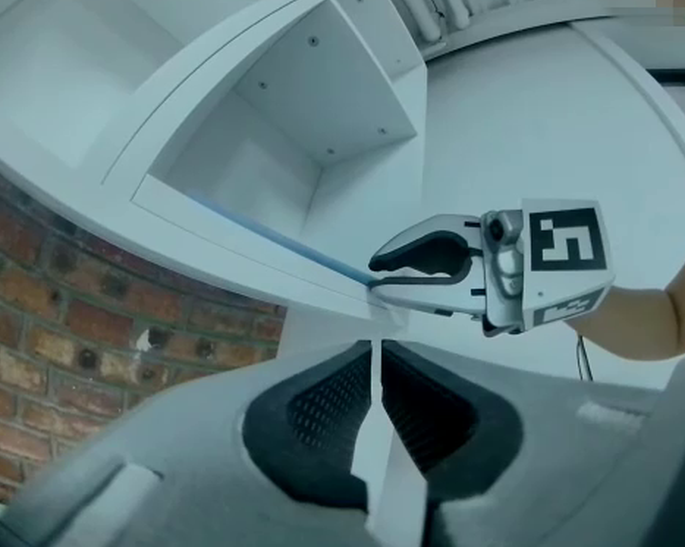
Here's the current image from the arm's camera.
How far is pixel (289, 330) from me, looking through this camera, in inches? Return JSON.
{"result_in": 16.5}

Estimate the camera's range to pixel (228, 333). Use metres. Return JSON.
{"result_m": 0.410}

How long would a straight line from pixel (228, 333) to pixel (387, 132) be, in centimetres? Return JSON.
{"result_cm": 47.4}

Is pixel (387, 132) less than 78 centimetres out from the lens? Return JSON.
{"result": true}

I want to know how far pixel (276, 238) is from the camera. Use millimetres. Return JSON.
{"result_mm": 144}

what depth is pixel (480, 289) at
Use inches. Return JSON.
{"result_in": 6.3}

